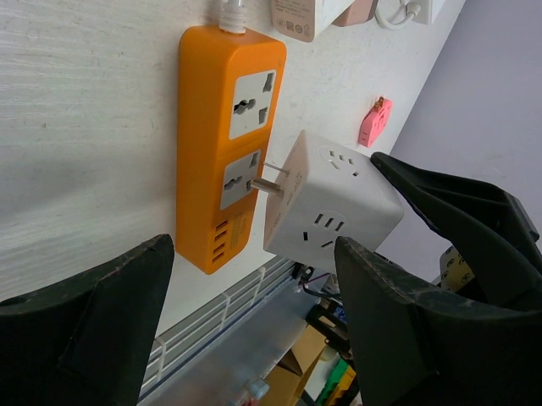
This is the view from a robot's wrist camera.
Q: Please tell me the depth of the point at (339, 333) as seen from the camera.
A: 94.5 centimeters
Q: Is the separation between the point at (203, 52) and the camera under 6 centimeters?
A: nope
Q: Could you estimate how far the point at (398, 130) is from the camera?
A: 72.0 centimeters
Q: How much distance lies between the point at (419, 149) and the point at (398, 130), point to point?
A: 9.7 centimeters
Q: the depth at the point at (419, 149)?
A: 77.7 centimeters
Q: Is it the point at (324, 85) or the point at (426, 191) that's closer to the camera?
A: the point at (426, 191)
Q: how far away is the point at (522, 385) from the camera in this shot
A: 4.5 centimeters
Q: What is the distance between the point at (203, 52) and the point at (426, 191), measured point to point?
A: 14.1 centimeters
